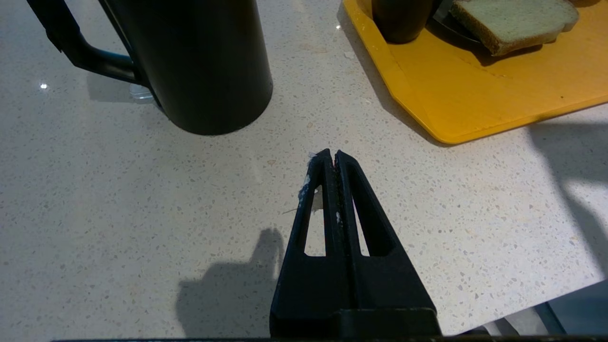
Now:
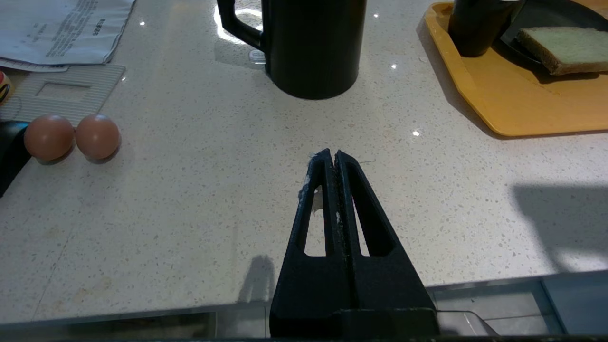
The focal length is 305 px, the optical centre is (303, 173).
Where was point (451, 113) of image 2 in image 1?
[388, 123]
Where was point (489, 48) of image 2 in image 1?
[423, 29]
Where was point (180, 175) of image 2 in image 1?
[59, 277]
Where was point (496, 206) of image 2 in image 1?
[450, 237]
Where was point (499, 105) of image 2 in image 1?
[441, 102]
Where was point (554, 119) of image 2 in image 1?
[501, 110]
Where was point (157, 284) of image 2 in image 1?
out of view
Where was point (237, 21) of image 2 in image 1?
[96, 51]
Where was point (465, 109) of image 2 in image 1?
[404, 114]
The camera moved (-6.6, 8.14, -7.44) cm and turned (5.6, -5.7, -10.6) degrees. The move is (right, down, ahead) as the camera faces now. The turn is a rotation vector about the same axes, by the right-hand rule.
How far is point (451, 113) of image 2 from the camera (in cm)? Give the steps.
Same point in image 1: (388, 123)
Lens distortion: small
With the camera's turn undone = (388, 123) rotated by (-5.6, 5.7, 10.6) degrees = (426, 172)
Disparity in y = 172 - 113 = 59 px
Pixels from centre = 172 - 173 = -1 px
Depth = (focal length · move down - pixels from centre · move ahead) / disparity = (305 · 8.14 - (-1) · (-7.44)) / 59 = (2482.7 - 7.44) / 59 = 2475.26 / 59 = 42.0 cm
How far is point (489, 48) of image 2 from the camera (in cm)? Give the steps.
Same point in image 1: (423, 29)
Lens distortion: small
With the camera's turn undone = (423, 29) rotated by (-5.6, 5.7, 10.6) degrees = (477, 85)
Disparity in y = 85 - 48 = 37 px
Pixels from centre = 85 - 173 = -88 px
Depth = (focal length · move down - pixels from centre · move ahead) / disparity = (305 · 8.14 - (-88) · (-7.44)) / 37 = (2482.7 - 654.72) / 37 = 1827.98 / 37 = 49.4 cm
